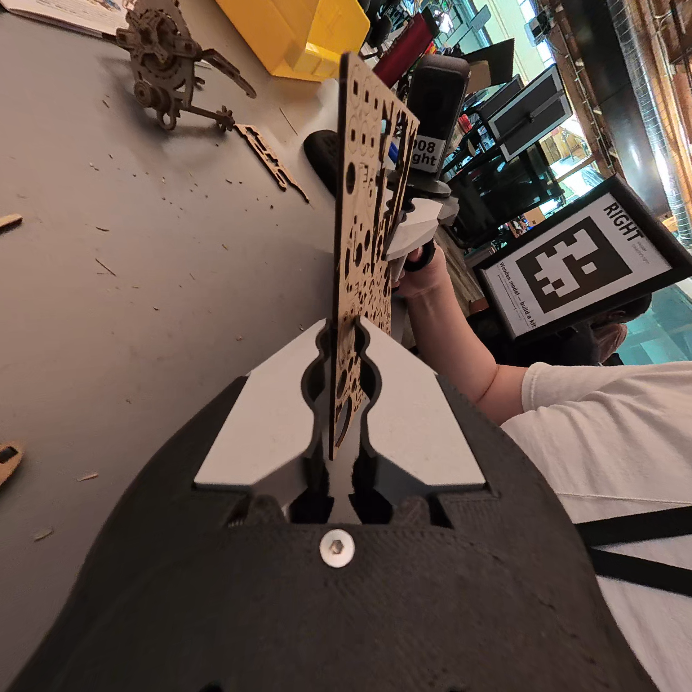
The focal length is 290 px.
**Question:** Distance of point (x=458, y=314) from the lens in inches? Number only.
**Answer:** 14.8

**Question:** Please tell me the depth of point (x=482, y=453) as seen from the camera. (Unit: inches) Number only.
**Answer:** 2.8

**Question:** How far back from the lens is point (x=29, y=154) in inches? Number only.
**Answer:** 5.3

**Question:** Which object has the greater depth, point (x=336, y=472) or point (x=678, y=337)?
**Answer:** point (x=678, y=337)

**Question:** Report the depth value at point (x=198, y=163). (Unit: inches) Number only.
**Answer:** 8.3

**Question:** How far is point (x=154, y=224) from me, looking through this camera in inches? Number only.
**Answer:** 6.5

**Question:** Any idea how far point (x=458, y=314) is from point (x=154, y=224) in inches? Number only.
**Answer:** 13.0

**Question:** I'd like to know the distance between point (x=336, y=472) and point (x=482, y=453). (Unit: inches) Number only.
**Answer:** 5.4

